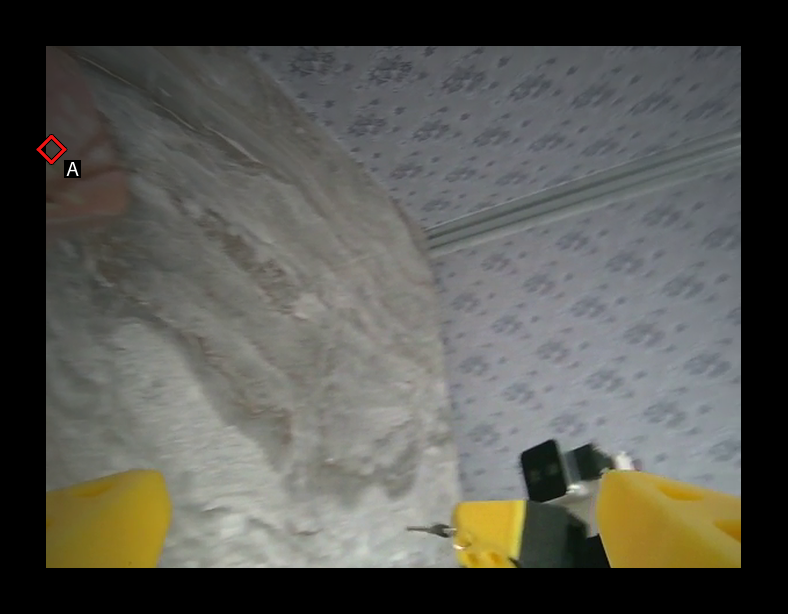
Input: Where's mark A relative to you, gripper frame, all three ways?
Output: It's 121 mm to the left, 58 mm up and 106 mm forward.
